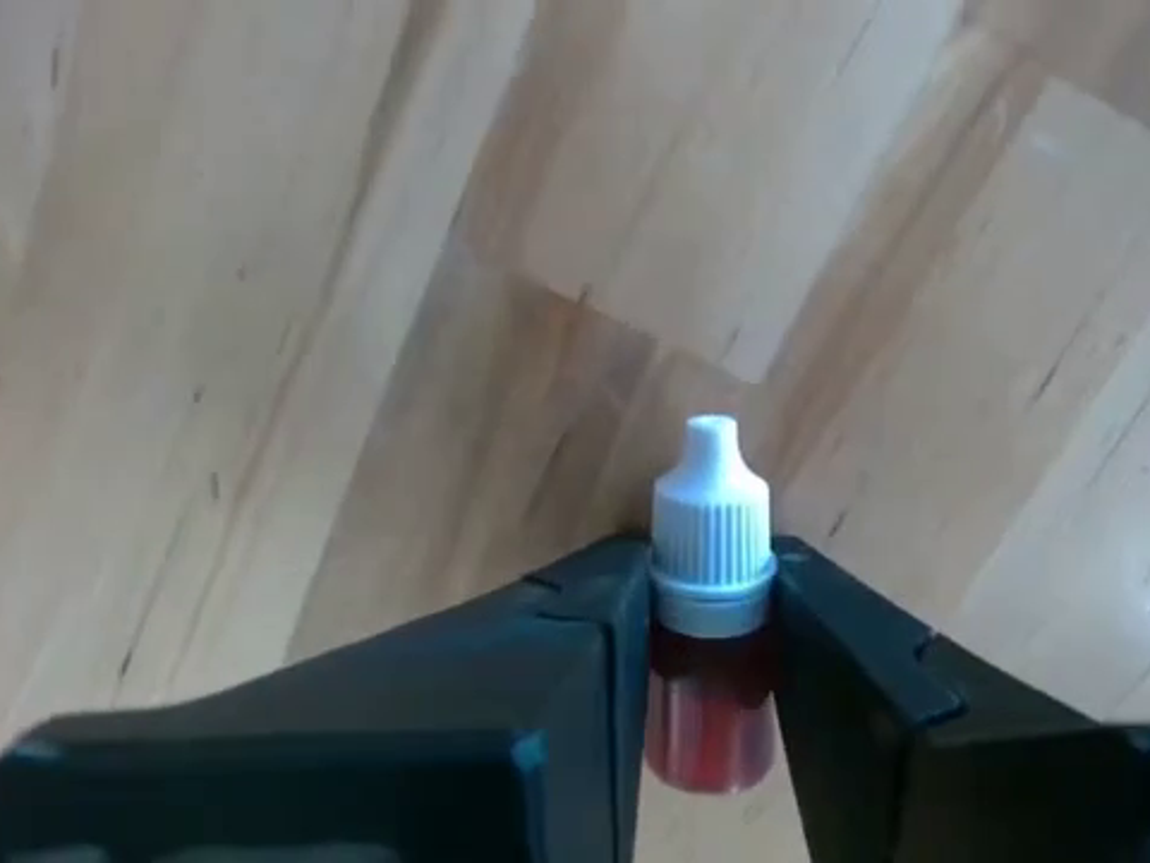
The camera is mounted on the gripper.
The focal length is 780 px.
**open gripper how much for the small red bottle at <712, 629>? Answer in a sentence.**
The small red bottle at <712, 629> is roughly 1.3 cm across.

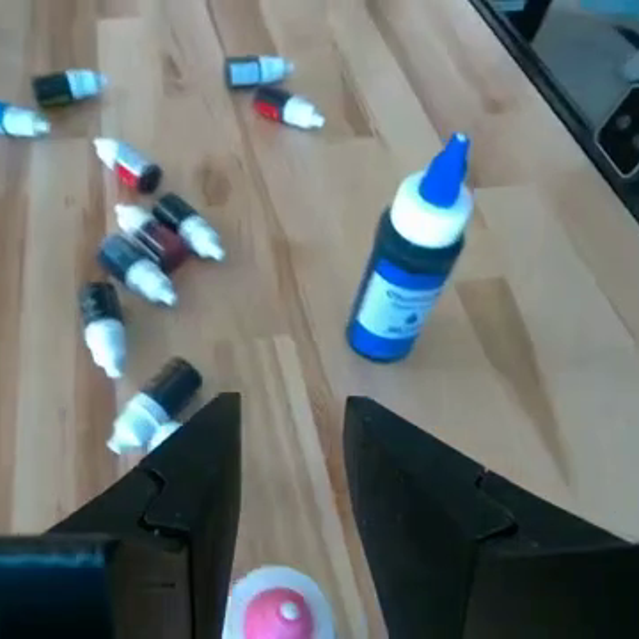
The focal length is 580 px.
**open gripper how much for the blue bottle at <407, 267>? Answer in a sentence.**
The blue bottle at <407, 267> is roughly 3.2 cm across.

